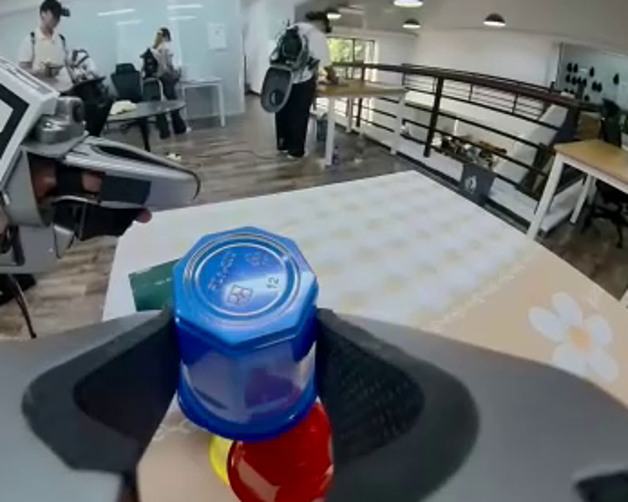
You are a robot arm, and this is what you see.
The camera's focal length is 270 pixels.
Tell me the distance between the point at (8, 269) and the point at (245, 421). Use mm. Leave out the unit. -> 214
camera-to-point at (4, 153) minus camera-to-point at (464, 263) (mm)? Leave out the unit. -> -391
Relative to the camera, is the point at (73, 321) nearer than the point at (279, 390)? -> no
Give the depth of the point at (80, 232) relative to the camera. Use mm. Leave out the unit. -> 180
